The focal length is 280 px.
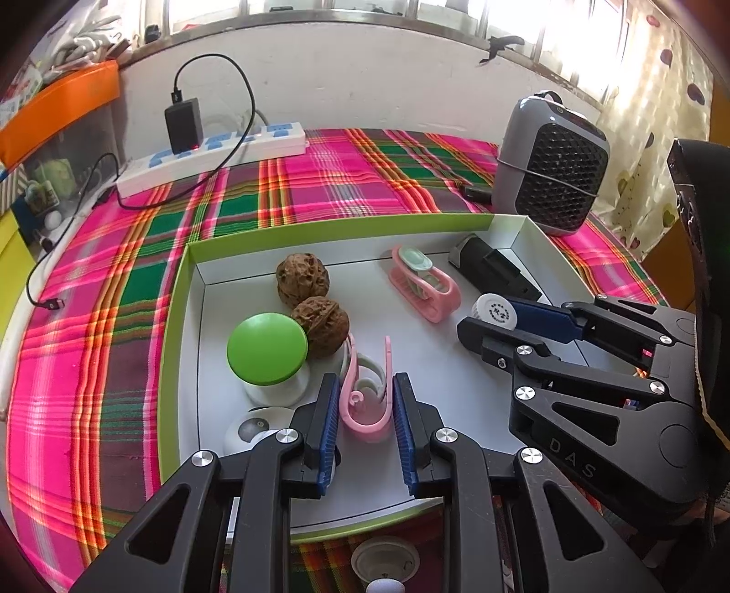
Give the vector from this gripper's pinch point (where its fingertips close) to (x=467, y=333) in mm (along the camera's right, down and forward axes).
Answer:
(55, -23, 11)

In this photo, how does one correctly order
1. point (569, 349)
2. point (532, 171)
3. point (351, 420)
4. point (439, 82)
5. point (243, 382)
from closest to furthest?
point (351, 420) → point (243, 382) → point (569, 349) → point (532, 171) → point (439, 82)

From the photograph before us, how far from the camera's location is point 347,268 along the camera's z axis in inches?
6.91

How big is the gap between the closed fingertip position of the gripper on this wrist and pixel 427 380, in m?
0.03

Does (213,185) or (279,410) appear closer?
(279,410)

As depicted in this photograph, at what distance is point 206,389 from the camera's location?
11.9 centimetres

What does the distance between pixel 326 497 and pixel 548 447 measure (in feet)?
0.29

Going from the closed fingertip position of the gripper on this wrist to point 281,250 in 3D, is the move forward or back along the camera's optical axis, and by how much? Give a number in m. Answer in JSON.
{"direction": "forward", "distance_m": 0.025}

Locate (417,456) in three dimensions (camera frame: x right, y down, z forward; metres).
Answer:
(0.015, 0.041, 0.071)

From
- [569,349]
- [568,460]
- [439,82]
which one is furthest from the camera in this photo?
[439,82]

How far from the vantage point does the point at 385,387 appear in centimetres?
11.6

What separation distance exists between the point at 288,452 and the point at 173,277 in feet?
0.52

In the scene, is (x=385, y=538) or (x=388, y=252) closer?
(x=385, y=538)

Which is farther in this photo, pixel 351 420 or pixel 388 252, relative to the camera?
pixel 388 252

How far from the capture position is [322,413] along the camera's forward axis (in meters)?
0.09

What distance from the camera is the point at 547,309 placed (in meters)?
0.13

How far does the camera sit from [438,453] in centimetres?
7.3

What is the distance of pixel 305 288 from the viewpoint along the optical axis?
0.447ft

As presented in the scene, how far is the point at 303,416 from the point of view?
0.09 metres

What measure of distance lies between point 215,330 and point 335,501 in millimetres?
107

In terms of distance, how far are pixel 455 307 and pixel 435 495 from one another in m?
0.11

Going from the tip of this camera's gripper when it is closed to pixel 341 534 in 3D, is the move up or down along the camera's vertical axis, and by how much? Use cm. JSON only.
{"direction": "down", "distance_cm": 3.1}

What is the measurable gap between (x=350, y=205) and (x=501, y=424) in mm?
194

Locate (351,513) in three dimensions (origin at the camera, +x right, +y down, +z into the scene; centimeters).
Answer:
(-0.6, 8.4, 9.4)

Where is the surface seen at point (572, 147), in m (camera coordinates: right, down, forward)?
(0.179, -0.140, 0.161)

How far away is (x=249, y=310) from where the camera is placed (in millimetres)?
150

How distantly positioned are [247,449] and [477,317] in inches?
4.90
